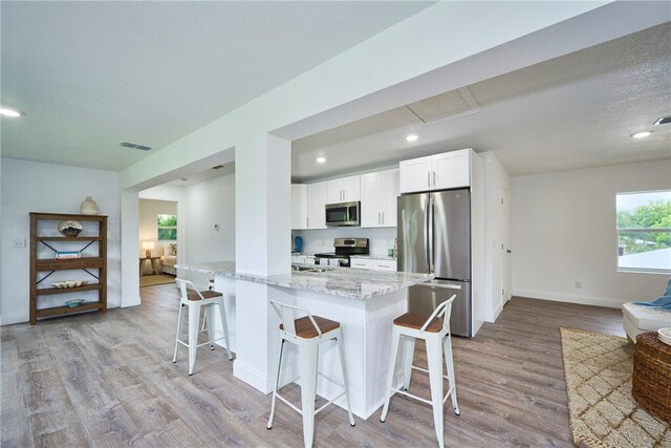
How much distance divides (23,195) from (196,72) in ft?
14.2

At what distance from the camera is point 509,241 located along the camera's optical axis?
5457 millimetres

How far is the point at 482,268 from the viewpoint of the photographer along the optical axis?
398cm

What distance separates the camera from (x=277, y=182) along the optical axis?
95.9 inches

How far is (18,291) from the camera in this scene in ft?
13.9

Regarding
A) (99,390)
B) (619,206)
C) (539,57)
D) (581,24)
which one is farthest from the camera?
(619,206)

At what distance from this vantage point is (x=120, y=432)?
188 centimetres

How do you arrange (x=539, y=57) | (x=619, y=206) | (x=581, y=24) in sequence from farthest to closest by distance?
1. (x=619, y=206)
2. (x=539, y=57)
3. (x=581, y=24)

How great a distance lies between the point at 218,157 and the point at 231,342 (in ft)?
6.48

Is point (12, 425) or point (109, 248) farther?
point (109, 248)

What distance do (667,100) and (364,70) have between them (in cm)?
270

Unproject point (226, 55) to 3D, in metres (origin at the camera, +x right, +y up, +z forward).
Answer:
(-0.69, 1.07, 1.84)

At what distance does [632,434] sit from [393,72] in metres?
2.64

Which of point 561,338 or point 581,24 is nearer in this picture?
point 581,24

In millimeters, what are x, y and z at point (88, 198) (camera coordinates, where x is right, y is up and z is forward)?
(-3959, 403, 4664)

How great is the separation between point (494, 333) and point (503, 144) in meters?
2.37

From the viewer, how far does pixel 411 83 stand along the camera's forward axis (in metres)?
1.57

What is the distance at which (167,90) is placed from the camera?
7.53 ft

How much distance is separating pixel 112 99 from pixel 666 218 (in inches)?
285

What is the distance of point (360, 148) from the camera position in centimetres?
380

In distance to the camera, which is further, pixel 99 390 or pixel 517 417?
pixel 99 390

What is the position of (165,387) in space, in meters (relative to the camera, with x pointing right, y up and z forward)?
(-1.40, -1.35, 2.40)

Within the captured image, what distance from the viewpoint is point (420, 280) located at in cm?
227
